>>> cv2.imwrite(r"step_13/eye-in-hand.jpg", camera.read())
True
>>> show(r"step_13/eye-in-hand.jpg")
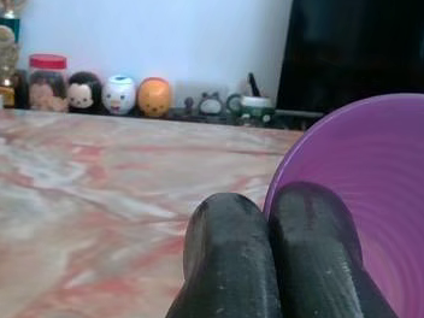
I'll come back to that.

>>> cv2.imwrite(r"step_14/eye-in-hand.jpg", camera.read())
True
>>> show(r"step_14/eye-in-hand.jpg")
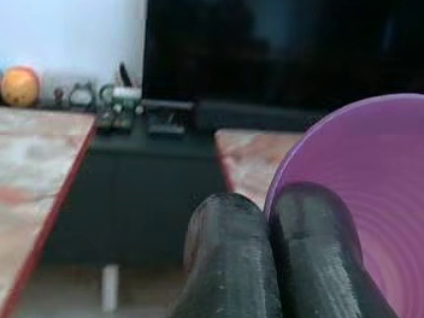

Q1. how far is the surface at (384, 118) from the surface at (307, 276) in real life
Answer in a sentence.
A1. The straight-line distance between the surface at (307, 276) and the surface at (384, 118) is 2.5 inches.

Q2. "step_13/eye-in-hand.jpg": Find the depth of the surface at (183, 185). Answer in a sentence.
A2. The surface at (183, 185) appears at a camera distance of 23.7 inches.

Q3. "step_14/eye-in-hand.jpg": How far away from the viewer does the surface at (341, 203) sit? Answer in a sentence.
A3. Measured from the camera, the surface at (341, 203) is 3.7 inches away.

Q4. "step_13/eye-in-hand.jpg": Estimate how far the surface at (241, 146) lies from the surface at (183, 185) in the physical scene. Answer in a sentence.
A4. The real-world distance between the surface at (183, 185) and the surface at (241, 146) is approximately 8.0 inches.

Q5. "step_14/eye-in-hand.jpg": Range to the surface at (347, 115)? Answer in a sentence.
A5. The camera depth at the surface at (347, 115) is 4.4 inches.

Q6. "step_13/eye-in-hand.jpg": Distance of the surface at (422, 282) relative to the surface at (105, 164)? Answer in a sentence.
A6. The surface at (422, 282) lies at a distance from the surface at (105, 164) of about 21.3 inches.

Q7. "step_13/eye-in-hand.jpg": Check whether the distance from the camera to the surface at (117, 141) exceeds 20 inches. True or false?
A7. true

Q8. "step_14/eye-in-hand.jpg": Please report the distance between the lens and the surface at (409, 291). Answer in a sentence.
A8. From where the picture was taken, the surface at (409, 291) is about 5.7 inches away.

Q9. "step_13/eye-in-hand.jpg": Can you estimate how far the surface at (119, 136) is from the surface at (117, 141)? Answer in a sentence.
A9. Taking depth into account, the surface at (117, 141) and the surface at (119, 136) are 1.1 inches apart.

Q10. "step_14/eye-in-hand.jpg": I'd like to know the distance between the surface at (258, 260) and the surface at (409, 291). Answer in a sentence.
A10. Going straight from the surface at (258, 260) to the surface at (409, 291) covers 3.7 inches.

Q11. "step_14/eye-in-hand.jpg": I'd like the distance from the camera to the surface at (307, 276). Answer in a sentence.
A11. The surface at (307, 276) is at a depth of 2.7 inches.

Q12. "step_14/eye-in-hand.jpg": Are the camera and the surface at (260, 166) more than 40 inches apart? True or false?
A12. false

